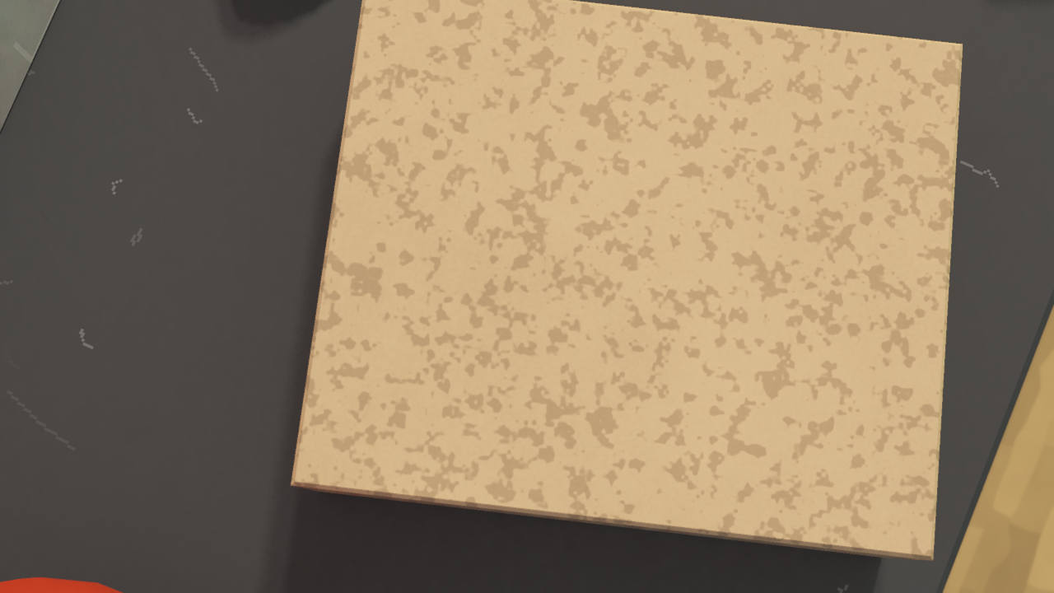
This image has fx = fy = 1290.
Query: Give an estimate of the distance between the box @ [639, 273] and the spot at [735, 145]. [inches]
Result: 1.3 inches.
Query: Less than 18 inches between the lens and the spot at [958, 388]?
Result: Yes.
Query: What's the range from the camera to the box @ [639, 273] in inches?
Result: 10.0 inches.
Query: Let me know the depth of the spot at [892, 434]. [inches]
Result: 9.8 inches.
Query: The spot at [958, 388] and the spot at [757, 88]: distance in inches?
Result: 3.3 inches.
